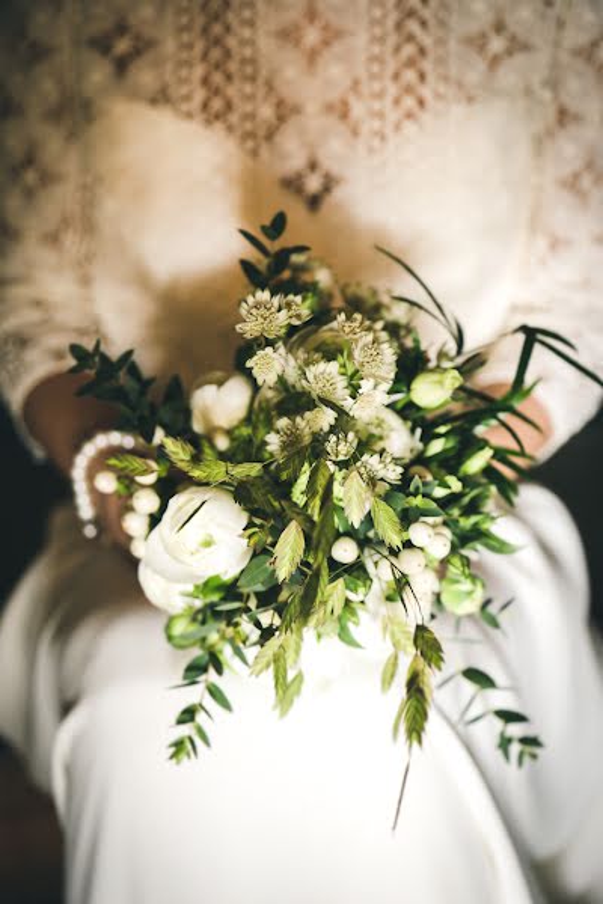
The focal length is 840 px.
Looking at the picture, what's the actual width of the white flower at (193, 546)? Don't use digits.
six centimetres
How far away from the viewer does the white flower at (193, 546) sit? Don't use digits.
thirty-seven centimetres
